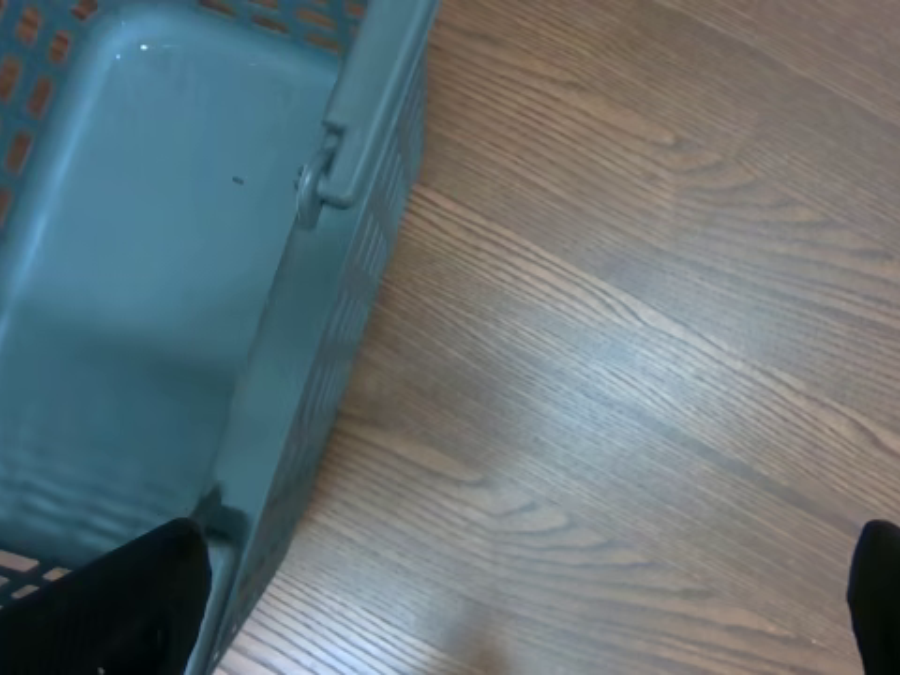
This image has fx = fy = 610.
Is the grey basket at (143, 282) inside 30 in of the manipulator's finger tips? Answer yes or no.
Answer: Yes.
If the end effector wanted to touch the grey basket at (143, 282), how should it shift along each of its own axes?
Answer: Left 10.0 in, down 2.8 in, forward 12.3 in.
